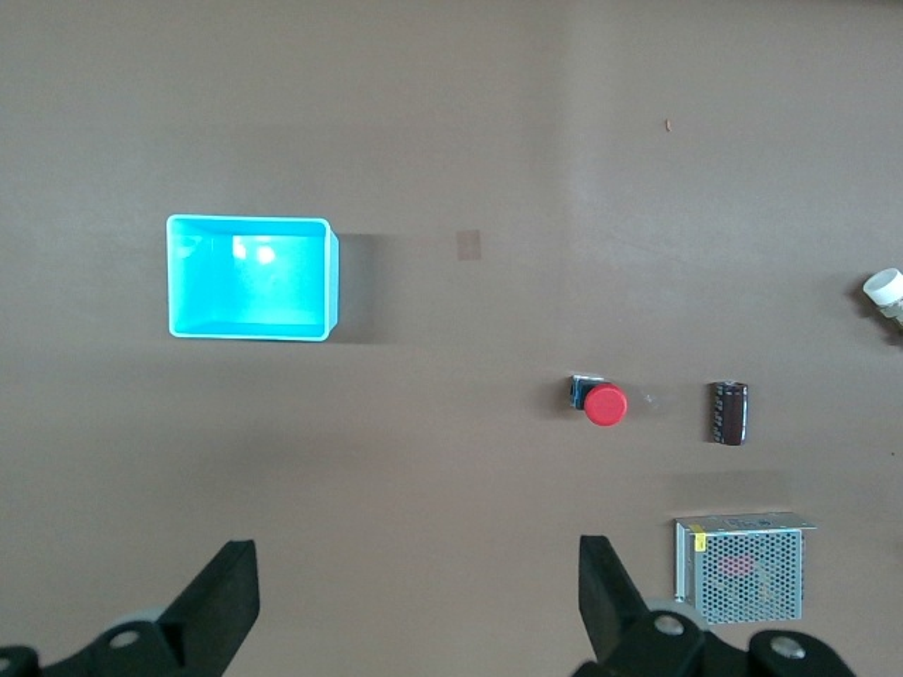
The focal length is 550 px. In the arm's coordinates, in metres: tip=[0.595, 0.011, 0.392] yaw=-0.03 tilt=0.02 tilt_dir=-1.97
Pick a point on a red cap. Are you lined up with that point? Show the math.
Red cap: at (607, 401)
Where the gripper would land: (449, 363)
Error right in the image ≈ 0.143 m
Error up in the image ≈ -0.027 m
Image right, in the arm's axes = (cos(yaw), sin(yaw)) = (cos(-0.03), sin(-0.03)) = (1.000, -0.030)
Image up, in the arm's axes = (-sin(yaw), cos(yaw)) = (0.030, 1.000)
Move = error right × image right + error up × image up = 0.143 × (1.000, -0.030) + (-0.027) × (0.030, 1.000) = (0.142, -0.031) m
Goal = tip + move = (0.595, 0.011) + (0.142, -0.031) = (0.737, -0.020) m
Length of the move = √(0.142² + (-0.031)²) = 0.145 m
Lined up (within 0.02 m)? 0.145 ≥ 0.02, so no
